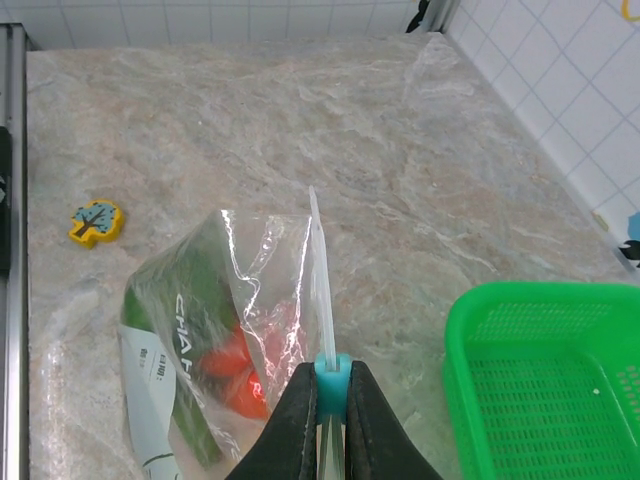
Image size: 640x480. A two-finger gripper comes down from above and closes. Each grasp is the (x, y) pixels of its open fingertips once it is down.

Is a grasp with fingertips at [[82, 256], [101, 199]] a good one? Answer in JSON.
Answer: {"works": true}

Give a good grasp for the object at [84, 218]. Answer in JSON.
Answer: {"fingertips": [[60, 243], [132, 212]]}

